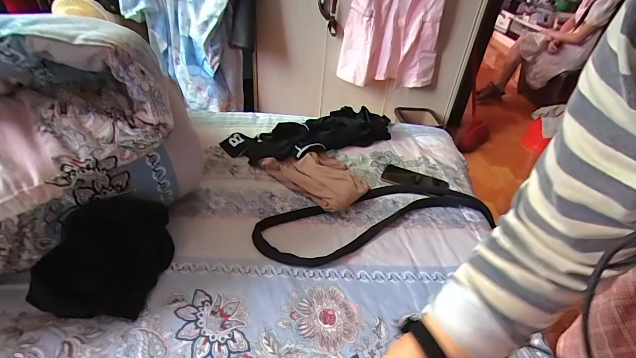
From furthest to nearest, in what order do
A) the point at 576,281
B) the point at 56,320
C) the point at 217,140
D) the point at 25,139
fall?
the point at 217,140 > the point at 56,320 > the point at 25,139 > the point at 576,281

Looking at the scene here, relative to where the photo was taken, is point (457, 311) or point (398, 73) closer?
point (457, 311)

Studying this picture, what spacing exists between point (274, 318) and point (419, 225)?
376 mm

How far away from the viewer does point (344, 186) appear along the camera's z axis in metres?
0.766

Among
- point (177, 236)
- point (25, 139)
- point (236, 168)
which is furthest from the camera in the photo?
point (236, 168)

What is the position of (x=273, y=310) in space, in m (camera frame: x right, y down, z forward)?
(-0.074, 0.219, 0.563)

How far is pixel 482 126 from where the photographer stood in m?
2.040

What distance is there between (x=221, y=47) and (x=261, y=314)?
4.591 feet

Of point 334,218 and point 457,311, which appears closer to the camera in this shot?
point 457,311

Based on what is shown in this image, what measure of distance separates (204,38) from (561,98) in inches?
81.45

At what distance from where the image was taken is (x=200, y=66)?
5.429ft

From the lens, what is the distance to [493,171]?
1.952 meters

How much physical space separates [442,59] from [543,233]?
1.549 m

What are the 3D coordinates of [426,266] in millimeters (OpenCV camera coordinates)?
(212, 170, 660)

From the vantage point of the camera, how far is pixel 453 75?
172.6cm

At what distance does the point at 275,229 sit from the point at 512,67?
231.8 centimetres

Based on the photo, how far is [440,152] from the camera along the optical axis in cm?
97.6

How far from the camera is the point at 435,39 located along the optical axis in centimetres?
157.4

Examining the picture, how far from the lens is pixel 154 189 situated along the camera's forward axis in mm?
626

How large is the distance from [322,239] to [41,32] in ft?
1.770

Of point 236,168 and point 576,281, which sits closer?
point 576,281

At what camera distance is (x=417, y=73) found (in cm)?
168.4

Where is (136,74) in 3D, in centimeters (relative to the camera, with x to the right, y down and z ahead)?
(-25.5, -14.6, 47.2)
